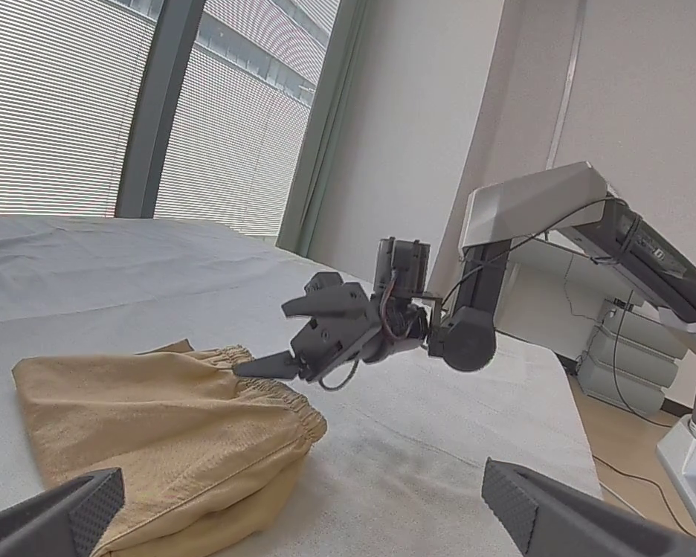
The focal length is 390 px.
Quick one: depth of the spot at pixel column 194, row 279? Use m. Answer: approx. 0.80 meters
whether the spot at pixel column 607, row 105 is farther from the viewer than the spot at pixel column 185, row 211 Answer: yes
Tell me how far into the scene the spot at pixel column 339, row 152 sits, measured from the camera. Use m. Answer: approx. 2.15 meters
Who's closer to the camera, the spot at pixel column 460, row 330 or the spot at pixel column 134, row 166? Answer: the spot at pixel column 460, row 330
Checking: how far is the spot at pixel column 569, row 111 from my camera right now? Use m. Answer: approx. 2.35 meters
